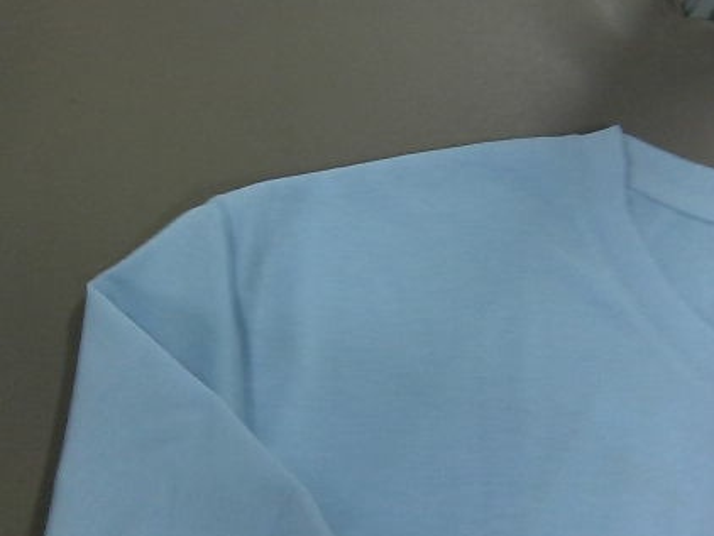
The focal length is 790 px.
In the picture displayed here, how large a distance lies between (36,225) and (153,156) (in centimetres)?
4.9

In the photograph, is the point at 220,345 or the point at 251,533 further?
the point at 220,345

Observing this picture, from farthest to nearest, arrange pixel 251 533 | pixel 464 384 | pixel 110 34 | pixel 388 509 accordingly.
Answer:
pixel 110 34 > pixel 464 384 > pixel 388 509 > pixel 251 533

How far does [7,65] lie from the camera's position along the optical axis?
292 millimetres

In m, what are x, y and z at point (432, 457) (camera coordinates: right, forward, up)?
(0.025, 0.265, -0.063)

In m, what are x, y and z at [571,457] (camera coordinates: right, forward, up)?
(0.072, 0.273, -0.064)

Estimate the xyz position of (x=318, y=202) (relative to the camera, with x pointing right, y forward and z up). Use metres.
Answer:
(-0.014, 0.292, 0.025)

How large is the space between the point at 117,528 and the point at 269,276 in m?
0.096

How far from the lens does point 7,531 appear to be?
0.234 metres

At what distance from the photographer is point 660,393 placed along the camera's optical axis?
288 millimetres

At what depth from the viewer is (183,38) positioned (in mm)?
310

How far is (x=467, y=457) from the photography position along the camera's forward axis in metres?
0.267

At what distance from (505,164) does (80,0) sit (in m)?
0.183

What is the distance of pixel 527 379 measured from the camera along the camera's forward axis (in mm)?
281

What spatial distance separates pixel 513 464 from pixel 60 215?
17.9cm

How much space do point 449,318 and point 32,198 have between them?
0.155 meters

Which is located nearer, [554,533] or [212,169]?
[554,533]

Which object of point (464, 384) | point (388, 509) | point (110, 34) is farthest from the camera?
point (110, 34)

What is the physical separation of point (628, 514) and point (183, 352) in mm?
156

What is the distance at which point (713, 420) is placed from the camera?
287mm

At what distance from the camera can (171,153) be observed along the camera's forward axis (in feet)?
0.953

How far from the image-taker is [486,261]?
29.6 centimetres
